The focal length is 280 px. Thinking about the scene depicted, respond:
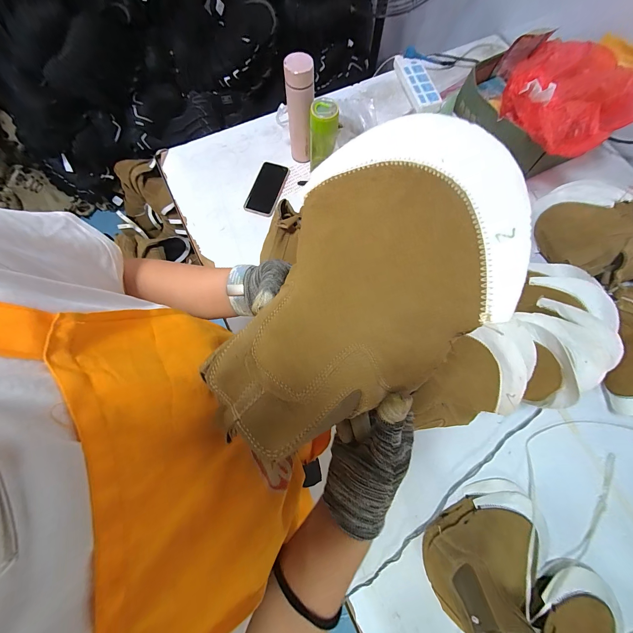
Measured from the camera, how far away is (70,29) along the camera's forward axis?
1132 millimetres

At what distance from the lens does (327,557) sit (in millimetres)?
245

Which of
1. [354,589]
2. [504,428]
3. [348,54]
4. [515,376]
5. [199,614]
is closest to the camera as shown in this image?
[199,614]

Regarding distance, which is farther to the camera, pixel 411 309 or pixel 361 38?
pixel 361 38

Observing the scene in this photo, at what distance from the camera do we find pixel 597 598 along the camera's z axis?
0.488m

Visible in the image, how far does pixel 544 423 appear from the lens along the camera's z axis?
0.614m

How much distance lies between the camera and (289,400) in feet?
0.596

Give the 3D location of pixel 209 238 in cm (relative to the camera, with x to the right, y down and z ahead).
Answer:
(-28.5, -20.7, 74.0)

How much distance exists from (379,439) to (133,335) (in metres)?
0.219

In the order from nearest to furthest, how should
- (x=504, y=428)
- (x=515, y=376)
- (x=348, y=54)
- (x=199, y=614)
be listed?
(x=199, y=614)
(x=515, y=376)
(x=504, y=428)
(x=348, y=54)

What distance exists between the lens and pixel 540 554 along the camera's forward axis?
533mm

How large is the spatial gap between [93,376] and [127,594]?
0.391 feet

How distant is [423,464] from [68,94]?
195.8 centimetres

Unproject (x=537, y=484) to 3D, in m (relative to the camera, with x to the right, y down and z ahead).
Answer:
(0.453, 0.344, 0.573)

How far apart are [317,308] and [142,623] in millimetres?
198

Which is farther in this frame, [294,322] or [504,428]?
[504,428]

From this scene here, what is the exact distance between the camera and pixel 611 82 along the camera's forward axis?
26.93 inches

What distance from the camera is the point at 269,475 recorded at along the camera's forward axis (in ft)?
0.859

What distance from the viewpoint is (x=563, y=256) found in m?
0.658

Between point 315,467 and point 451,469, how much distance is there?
35.7 cm

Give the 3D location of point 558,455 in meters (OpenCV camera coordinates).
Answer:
(0.516, 0.296, 0.595)

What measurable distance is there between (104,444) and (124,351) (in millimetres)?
68
